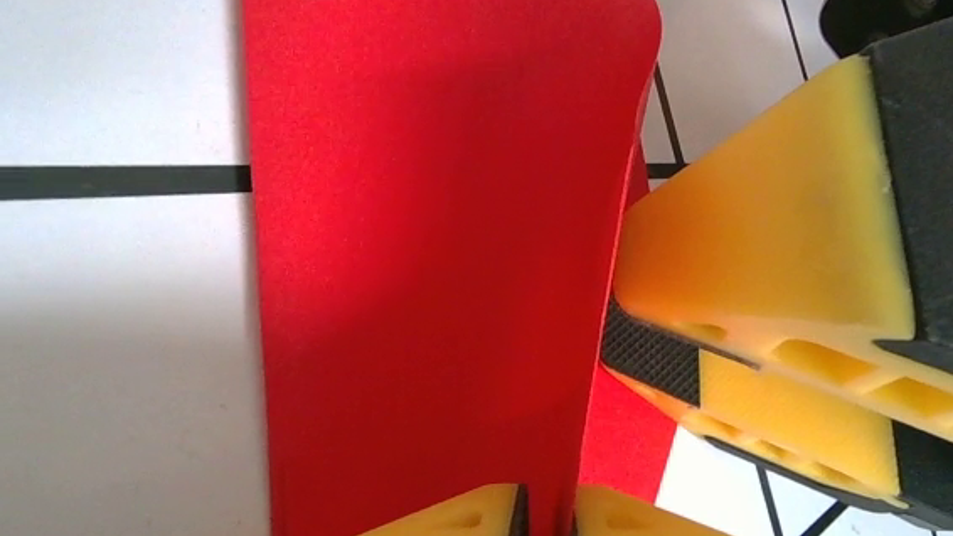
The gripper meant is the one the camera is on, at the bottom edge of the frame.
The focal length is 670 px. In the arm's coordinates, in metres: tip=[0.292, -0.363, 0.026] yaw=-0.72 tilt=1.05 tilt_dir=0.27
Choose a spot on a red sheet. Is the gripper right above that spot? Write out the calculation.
Red sheet: pixel (447, 90)
Spot straight below the gripper: (470, 514)
Error right in the picture ≈ -0.012 m
Error up in the picture ≈ 0.072 m
Picture right, in the arm's axes = (cos(yaw), sin(yaw)) = (cos(-0.72), sin(-0.72)) = (0.752, -0.659)
Picture up, in the arm's axes = (-sin(yaw), cos(yaw)) = (0.659, 0.752)
Move = error right · picture right + error up · picture up = -0.012 · (0.752, -0.659) + 0.072 · (0.659, 0.752) = (0.038, 0.062) m
Goal = tip + move = (0.292, -0.363) + (0.038, 0.062) = (0.330, -0.301) m
Length of the move = √(0.038² + 0.062²) = 0.073 m
Lined up (within 0.02 m)? 0.073 ≥ 0.02, so no
